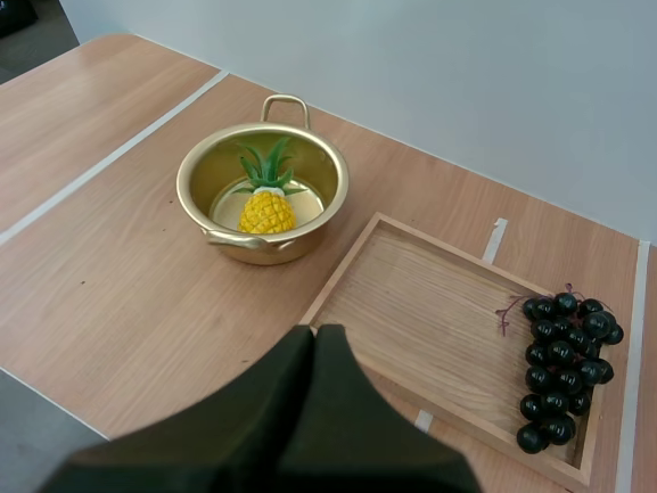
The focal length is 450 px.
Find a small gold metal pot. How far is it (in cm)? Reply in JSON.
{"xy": [261, 252], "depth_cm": 40.1}
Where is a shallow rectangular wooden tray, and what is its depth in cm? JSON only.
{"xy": [421, 311], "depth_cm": 43.3}
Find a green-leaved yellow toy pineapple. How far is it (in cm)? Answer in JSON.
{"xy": [264, 212], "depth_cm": 43.1}
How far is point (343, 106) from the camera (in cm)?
60.7
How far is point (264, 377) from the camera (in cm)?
8.2
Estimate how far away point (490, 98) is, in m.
0.499
